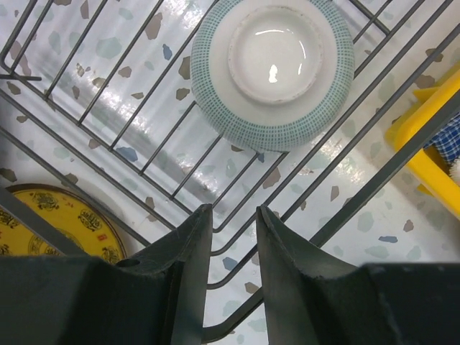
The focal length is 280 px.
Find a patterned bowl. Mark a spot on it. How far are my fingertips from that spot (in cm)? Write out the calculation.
Where the fingertips would meet: pixel (233, 211), depth ≈ 14.9 cm
Patterned bowl: pixel (272, 65), depth ≈ 14.5 cm
Forward = object depth - fingertip depth = 14.5 - 14.9 = -0.4 cm
Right of the fingertips ≈ 2.0 cm
Down from the fingertips ≈ -7.6 cm
Distance = √(forward² + right² + down²) = √((-0.4)² + 2.0² + (-7.6)²) = 7.9 cm
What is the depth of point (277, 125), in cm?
16.4
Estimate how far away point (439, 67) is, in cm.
21.4
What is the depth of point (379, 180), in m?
0.123
